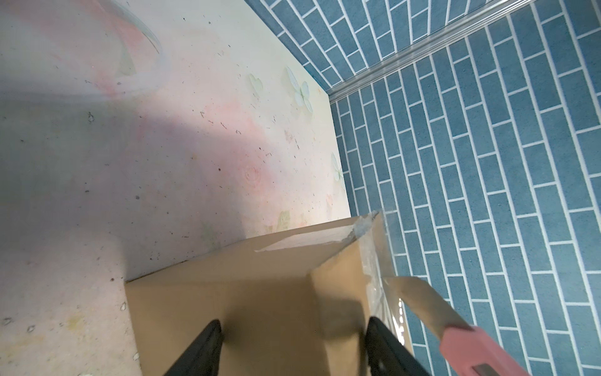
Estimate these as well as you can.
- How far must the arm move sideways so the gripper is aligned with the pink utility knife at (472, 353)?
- 8.1 cm to the right to line up with the pink utility knife at (472, 353).
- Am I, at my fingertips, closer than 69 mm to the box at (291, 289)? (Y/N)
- Y
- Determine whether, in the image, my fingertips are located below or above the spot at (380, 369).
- In the image, the fingertips are above the spot at (380, 369).
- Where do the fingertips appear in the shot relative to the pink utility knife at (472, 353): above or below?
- In the shot, the fingertips are above the pink utility knife at (472, 353).
